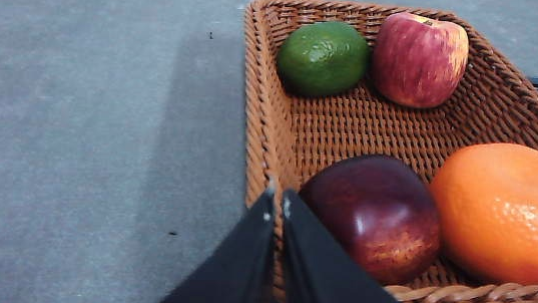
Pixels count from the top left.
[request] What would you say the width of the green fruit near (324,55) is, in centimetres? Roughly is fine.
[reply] 7 centimetres
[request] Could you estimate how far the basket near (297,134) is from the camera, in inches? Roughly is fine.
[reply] 13 inches
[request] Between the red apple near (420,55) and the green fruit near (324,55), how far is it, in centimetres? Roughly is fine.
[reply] 7 centimetres
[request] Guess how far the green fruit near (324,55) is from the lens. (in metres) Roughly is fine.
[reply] 0.33 metres
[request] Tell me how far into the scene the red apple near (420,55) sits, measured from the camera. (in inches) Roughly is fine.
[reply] 13 inches
